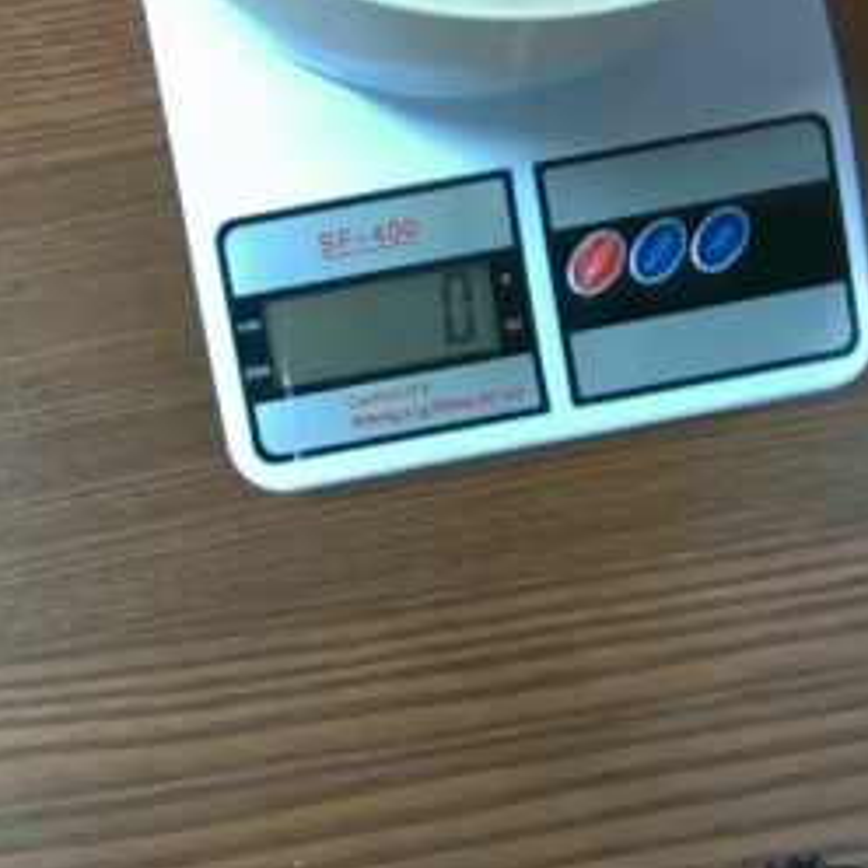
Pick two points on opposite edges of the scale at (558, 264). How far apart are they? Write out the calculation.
Physical size: about 15.1 cm
Edges: (184, 206), (842, 85)
Apparent size = sqrt((842 - 184)^2 + (206 - 85)^2) = 669 px
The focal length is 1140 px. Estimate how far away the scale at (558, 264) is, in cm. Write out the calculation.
Distance from the camera = focal length * physical size / apparent size = 1140 * 15.1 / 669 = 25.7 cm
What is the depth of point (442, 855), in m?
0.271
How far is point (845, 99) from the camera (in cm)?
25.5
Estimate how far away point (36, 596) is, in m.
0.275
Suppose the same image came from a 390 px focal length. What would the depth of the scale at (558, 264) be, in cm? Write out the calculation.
Distance from the camera = focal length * physical size / apparent size = 390 * 15.1 / 669 = 8.8 cm
